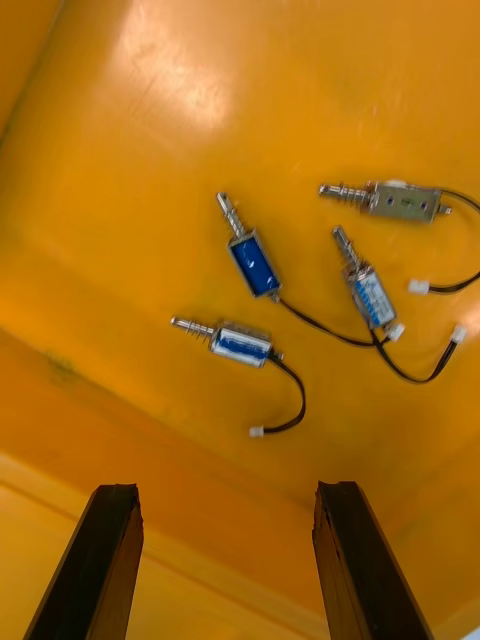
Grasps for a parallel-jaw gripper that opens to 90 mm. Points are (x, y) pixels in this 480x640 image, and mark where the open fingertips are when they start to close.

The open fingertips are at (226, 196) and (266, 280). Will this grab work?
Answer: No

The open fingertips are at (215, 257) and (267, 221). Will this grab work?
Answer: Yes

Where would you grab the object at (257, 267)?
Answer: [[209, 258], [278, 224]]

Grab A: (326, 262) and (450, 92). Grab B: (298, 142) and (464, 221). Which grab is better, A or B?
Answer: B

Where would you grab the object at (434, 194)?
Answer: [[363, 234], [385, 153]]

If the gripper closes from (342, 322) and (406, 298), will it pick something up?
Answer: Yes

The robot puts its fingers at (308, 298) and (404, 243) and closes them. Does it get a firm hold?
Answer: Yes

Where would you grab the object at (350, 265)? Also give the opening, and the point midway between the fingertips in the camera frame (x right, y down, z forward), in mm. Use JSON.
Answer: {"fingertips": [[322, 290], [388, 253]], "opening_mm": 37, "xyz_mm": [62, -19, 195]}

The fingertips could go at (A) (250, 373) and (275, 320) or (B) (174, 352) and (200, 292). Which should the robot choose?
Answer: A

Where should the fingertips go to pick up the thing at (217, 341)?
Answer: [[210, 363], [232, 302]]

